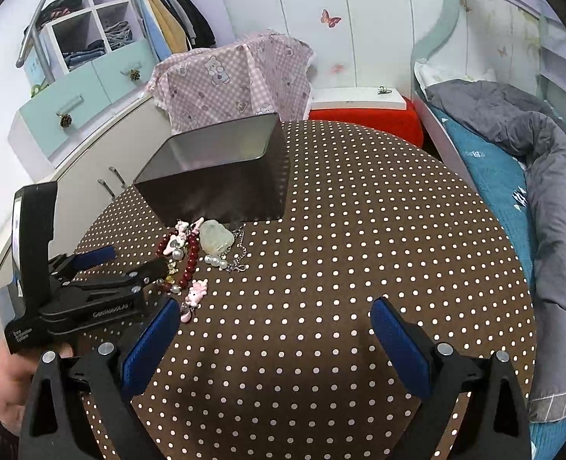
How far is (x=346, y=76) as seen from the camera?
4.122ft

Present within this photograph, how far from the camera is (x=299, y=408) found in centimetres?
11.4

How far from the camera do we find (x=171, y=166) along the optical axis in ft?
0.84

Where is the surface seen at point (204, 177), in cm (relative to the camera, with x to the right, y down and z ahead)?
(-6.5, -4.4, 18.7)

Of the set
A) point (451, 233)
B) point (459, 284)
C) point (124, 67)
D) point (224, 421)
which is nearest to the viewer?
point (224, 421)

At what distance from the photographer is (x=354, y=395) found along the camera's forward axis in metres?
0.11

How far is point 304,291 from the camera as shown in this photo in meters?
0.17

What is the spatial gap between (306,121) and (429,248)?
0.27m

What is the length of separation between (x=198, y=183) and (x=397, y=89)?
5.175ft

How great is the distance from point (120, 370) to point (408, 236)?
20.5 cm

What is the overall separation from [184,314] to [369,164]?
0.23 m

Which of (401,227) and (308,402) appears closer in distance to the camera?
(308,402)

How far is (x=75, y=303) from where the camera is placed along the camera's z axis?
0.10 metres

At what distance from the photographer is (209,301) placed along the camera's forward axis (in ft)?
0.58

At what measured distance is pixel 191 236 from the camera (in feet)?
0.72

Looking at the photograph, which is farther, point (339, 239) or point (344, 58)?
point (344, 58)

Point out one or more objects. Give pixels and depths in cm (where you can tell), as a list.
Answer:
- box (217, 182): 19.1 cm
- red stool (371, 116): 111.8 cm
- grey duvet (537, 167)

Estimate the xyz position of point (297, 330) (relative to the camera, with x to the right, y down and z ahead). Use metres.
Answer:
(0.010, 0.067, 0.149)
